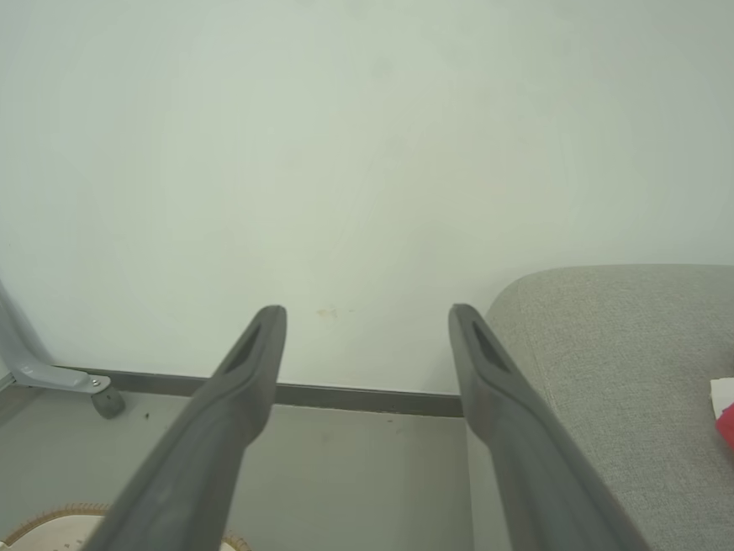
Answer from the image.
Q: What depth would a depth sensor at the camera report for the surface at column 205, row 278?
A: 688 millimetres
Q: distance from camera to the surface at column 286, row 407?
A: 769 millimetres
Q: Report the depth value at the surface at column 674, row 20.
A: 415 millimetres
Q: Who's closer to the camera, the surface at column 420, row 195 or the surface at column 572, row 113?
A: The surface at column 572, row 113
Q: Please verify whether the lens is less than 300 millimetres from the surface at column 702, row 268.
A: No
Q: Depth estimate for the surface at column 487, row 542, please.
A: 335 millimetres
